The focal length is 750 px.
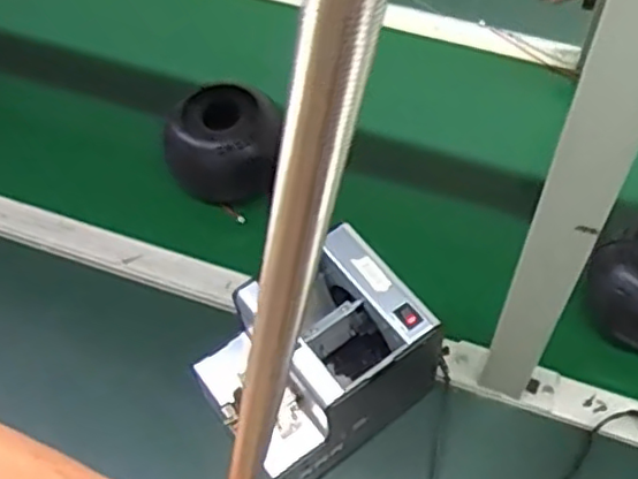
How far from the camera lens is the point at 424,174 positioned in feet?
2.788

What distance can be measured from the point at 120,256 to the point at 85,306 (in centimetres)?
6.6

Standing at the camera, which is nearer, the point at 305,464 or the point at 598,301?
the point at 305,464

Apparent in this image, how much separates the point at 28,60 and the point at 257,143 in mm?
467

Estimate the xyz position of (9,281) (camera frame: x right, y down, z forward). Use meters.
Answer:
(-0.334, 0.046, 0.826)

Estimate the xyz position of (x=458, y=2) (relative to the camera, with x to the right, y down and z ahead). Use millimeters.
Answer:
(196, -330, 1048)

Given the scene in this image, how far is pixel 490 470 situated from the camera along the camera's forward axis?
2.209 feet

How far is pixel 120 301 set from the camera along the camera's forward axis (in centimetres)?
82.8

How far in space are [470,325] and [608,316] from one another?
0.211 meters

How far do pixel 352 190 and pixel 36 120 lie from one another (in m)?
0.515

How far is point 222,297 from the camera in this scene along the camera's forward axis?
79.8 cm

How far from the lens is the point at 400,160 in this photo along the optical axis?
0.845 m

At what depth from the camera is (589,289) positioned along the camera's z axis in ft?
2.379

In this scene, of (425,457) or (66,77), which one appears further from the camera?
(66,77)

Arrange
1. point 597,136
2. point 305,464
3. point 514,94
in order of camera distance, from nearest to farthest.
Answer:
point 597,136
point 305,464
point 514,94

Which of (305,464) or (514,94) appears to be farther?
(514,94)

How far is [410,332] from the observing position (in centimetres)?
59.1

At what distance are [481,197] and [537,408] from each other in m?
0.255

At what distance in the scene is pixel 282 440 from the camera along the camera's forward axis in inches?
24.81

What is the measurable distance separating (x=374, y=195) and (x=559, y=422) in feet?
1.071

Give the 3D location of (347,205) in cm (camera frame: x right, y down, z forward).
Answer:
(3.3, -4.0, 88.1)

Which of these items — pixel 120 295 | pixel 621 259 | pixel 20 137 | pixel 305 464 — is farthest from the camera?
pixel 20 137

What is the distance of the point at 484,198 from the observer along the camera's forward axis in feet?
2.795
